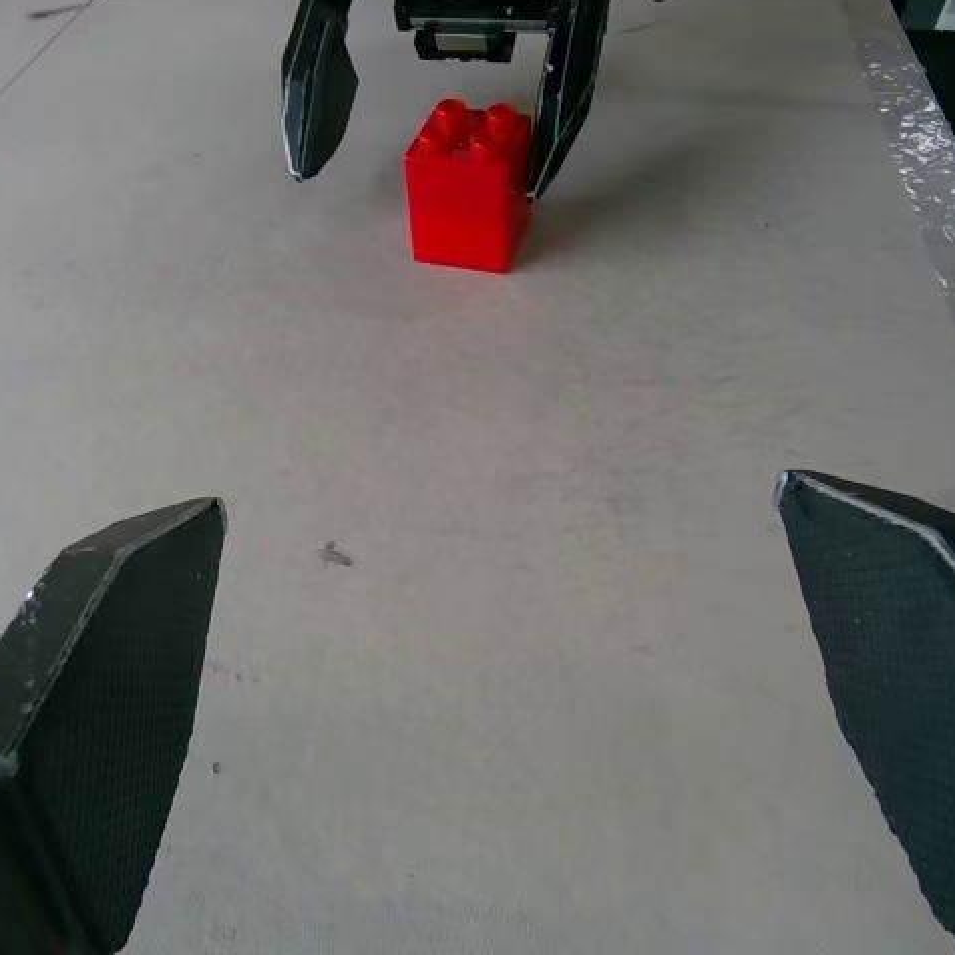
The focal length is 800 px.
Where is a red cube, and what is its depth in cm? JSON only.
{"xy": [467, 159], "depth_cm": 22.4}
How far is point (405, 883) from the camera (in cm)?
14.4
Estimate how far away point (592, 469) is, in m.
0.199
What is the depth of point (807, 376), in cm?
21.2
